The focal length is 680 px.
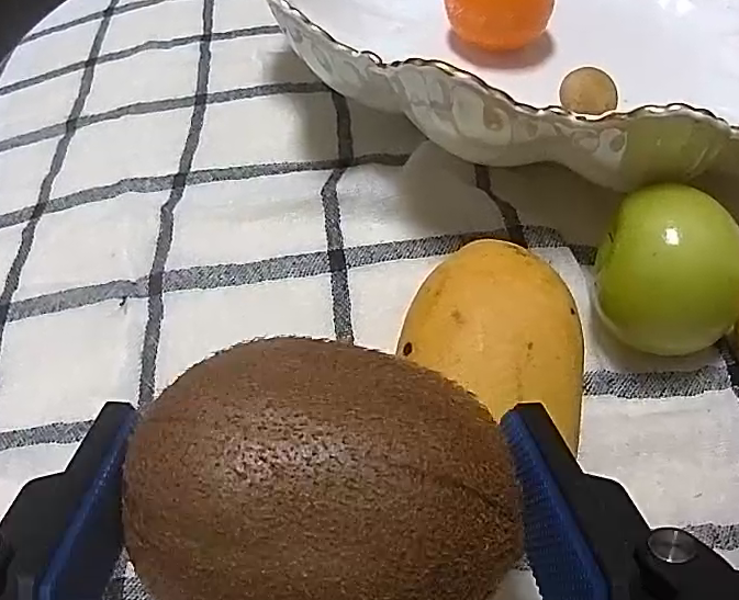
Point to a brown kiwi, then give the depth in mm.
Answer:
(322, 498), 86 mm

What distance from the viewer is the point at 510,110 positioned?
0.17m

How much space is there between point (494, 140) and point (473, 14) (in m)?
0.09

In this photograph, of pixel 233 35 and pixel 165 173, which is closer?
pixel 165 173

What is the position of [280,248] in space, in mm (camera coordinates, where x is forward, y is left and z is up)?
(226, 30, 17)

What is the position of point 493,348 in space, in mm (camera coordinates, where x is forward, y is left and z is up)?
(161, -30, -12)

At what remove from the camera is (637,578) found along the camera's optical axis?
0.08 metres

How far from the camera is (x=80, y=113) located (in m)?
0.28

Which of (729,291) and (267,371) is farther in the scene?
(729,291)

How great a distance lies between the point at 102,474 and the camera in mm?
93

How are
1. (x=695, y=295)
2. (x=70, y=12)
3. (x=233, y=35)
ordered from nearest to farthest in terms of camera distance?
(x=695, y=295) < (x=233, y=35) < (x=70, y=12)

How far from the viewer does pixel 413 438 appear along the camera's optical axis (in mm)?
92

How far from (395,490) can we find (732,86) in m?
0.26

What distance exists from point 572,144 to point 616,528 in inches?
4.92

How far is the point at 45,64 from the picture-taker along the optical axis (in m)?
0.32

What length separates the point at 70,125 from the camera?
278mm

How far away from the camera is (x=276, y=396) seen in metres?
0.09

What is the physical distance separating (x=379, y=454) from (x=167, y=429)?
31 mm
